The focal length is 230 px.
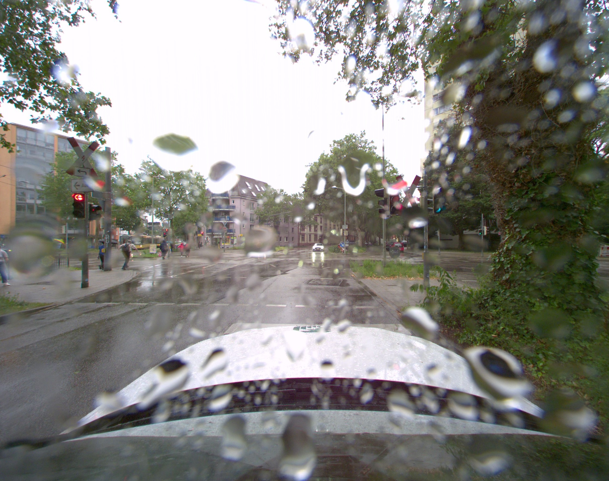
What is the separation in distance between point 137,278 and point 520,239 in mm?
48226

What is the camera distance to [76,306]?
5.46 m

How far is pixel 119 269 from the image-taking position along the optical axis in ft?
43.7

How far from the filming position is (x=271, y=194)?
54.2 m

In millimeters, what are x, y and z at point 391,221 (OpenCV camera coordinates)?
(2621, -559, 7266)

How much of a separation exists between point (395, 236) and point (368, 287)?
6.03ft

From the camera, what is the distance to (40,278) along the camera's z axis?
32.1ft

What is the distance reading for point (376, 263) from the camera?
11.7 m

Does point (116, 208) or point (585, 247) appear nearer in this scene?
point (116, 208)

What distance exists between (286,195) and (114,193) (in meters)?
48.6

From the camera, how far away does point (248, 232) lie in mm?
55806

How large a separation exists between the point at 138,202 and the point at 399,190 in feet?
117

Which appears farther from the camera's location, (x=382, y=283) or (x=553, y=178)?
(x=553, y=178)

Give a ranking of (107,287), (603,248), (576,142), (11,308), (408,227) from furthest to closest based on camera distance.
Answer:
(408,227), (603,248), (107,287), (11,308), (576,142)

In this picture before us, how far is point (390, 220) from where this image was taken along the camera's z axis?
722 cm

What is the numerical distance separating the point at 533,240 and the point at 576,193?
47.6ft

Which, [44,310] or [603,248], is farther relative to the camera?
[603,248]

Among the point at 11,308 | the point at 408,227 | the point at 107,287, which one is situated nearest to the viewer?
the point at 11,308

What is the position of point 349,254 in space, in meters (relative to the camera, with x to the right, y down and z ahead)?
(4.92, 1.80, 27.46)

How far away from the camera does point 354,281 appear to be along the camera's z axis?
26.9 feet

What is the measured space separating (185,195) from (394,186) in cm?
4256

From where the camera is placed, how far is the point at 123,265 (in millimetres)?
13066

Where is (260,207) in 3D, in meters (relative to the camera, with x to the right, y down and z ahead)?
(-11.26, -7.21, 53.12)
